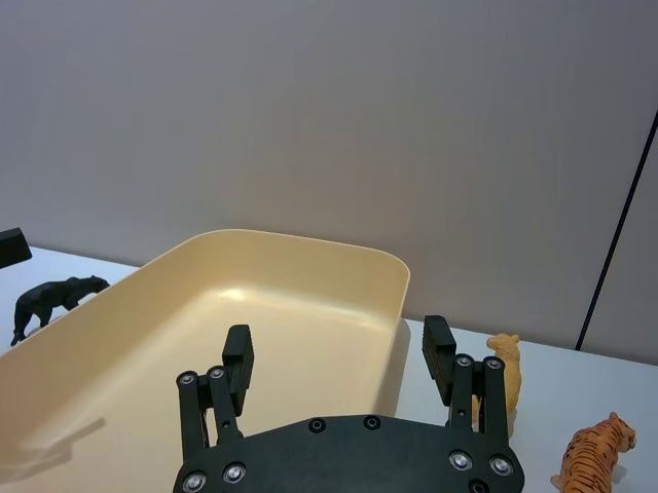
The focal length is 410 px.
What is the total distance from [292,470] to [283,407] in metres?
0.243

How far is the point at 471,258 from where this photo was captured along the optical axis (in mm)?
401

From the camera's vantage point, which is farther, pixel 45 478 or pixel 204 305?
pixel 204 305

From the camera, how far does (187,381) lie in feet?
0.487

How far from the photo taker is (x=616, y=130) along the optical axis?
12.31 inches

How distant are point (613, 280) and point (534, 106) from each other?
178mm

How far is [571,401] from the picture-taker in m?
0.345

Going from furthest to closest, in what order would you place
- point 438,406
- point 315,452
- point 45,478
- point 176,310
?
point 176,310 → point 438,406 → point 45,478 → point 315,452

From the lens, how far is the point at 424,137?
362 mm

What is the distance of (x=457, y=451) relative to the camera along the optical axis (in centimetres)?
10.7

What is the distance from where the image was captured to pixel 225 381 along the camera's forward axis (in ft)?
0.485

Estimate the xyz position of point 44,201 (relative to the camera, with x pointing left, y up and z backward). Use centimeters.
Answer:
(38.4, 6.1, -54.4)

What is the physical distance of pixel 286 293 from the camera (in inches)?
18.39

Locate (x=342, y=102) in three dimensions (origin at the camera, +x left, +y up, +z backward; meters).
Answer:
(-0.014, 0.133, -0.371)

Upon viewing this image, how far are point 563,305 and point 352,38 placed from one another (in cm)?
31.9

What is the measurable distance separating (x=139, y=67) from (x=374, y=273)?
0.326 meters

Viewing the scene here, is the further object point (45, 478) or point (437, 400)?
point (437, 400)
